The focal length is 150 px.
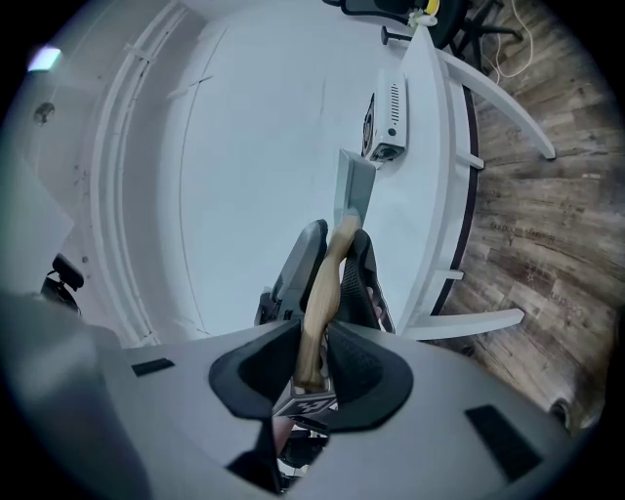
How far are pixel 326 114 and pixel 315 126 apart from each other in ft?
0.330

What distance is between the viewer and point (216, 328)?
135.9cm

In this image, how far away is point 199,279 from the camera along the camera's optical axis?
119.1cm

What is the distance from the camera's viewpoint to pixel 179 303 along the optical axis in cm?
137.5

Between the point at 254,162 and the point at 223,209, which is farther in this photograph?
the point at 223,209

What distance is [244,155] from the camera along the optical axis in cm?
82.8

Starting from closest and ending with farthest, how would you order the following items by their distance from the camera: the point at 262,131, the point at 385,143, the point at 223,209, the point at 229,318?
the point at 385,143, the point at 262,131, the point at 223,209, the point at 229,318

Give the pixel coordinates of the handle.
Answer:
(322,283)

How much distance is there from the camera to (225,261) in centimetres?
107.7

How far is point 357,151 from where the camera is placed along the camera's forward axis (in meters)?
0.722

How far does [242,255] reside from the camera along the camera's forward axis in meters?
1.031

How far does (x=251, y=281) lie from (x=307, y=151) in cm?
98.7

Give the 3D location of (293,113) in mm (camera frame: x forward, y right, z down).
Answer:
(711, -119, -845)

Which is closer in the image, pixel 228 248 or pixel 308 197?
pixel 308 197

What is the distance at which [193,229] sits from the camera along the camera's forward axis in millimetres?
1052

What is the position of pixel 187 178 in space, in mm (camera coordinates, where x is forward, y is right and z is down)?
(934, -1037, -604)

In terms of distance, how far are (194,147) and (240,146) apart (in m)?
0.488

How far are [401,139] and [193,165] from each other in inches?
54.75
